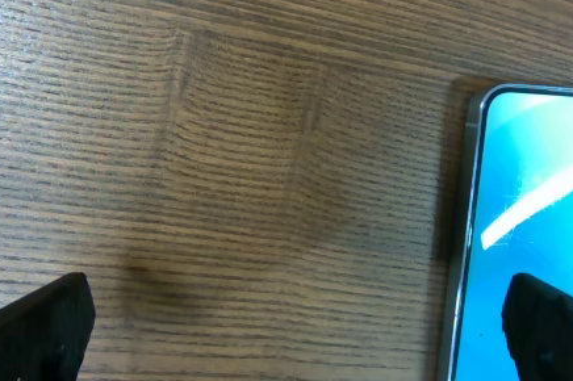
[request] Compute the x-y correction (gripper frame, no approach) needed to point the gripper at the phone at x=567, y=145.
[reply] Right 8.3 centimetres, up 1.5 centimetres.
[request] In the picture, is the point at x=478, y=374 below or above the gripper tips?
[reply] Below.
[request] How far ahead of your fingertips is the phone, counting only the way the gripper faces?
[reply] Around 4.8 centimetres.
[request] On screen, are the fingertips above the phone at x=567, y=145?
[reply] No.
